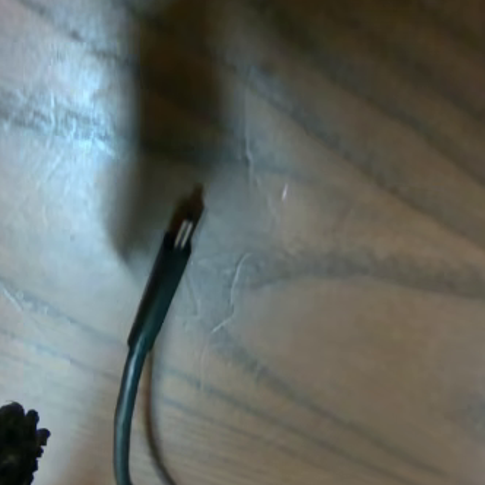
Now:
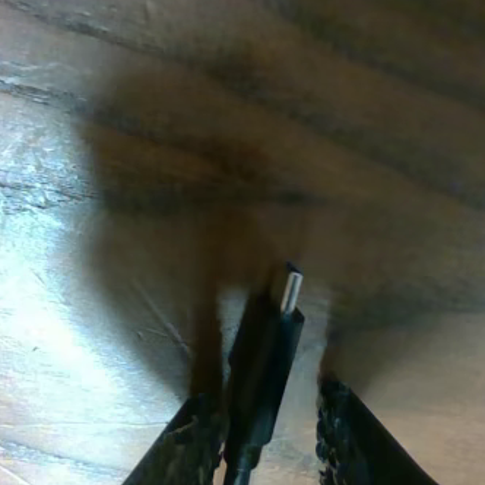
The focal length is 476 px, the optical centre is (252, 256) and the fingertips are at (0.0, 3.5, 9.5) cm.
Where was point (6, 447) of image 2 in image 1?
[34, 305]
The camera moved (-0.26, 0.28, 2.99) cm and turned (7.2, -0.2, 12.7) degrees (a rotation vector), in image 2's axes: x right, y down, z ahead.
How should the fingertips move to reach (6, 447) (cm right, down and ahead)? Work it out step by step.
In image 1: (34, 305)
Lens distortion: small
With the camera's turn undone = (34, 305) rotated by (-7.2, 0.2, -12.7) degrees = (53, 414)
Parallax in x = 53 - 6 = 47 px
Pixels from centre = 53 - 252 = -199 px
Depth = (focal length * move right - pixels from centre * move ahead) / parallax = (476 * (-0.26) - (-199) * 2.99) / 47 = (-123.76 - (-595.01)) / 47 = 471.25 / 47 = 10.0 cm
Right of the camera = (x - centre x) * depth / focal length = (6 - 252) * 10.0 / 476 = -5.2 cm
Down from the camera = (y - centre y) * depth / focal length = (447 - 256) * 10.0 / 476 = 4.0 cm
From the fingertips = (right, down, depth) - fingertips = (-5.2, 4.0, 10.0) - (0.0, 3.5, 9.5) = (-5.2, 0.5, 0.5) cm
Between the fingers? no
